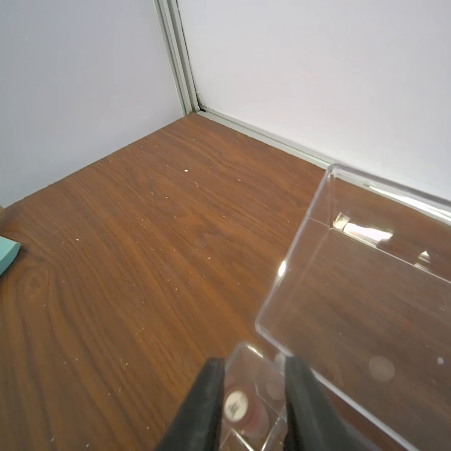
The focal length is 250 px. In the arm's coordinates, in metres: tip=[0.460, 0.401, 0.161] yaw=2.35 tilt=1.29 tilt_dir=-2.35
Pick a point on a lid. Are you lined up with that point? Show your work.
Lid: at (435, 321)
Where the gripper would land if lowered vertically: (253, 443)
Offset right in the image ≈ 0.173 m
Offset up in the image ≈ 0.082 m
Image right, in the arm's axes = (cos(yaw), sin(yaw)) = (cos(2.35), sin(2.35)) = (-0.703, 0.711)
Image up, in the arm's axes = (-sin(yaw), cos(yaw)) = (-0.711, -0.703)
Move = offset right * image right + offset up * image up = 0.173 * (-0.703, 0.711) + 0.082 * (-0.711, -0.703) = (-0.180, 0.065) m
Target = tip + move = (0.460, 0.401) + (-0.180, 0.065) = (0.280, 0.466) m
Length of the move = sqrt((-0.180)^2 + 0.065^2) = 0.191 m
Lined up (within 0.02 m)? 0.191 >= 0.02, so no
